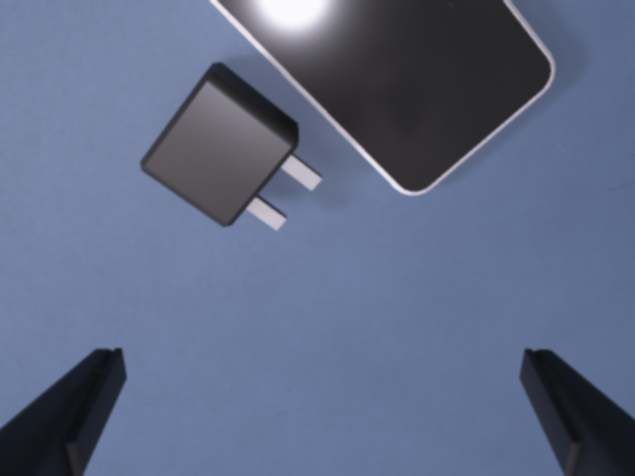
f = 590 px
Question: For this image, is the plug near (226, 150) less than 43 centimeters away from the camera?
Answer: Yes.

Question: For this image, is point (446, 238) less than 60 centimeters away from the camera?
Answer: Yes.

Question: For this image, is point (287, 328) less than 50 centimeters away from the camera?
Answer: Yes.

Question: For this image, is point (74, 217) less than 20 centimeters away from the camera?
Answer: No.

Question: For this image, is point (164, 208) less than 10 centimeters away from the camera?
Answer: No.

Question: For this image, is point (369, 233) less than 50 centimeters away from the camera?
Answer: Yes.

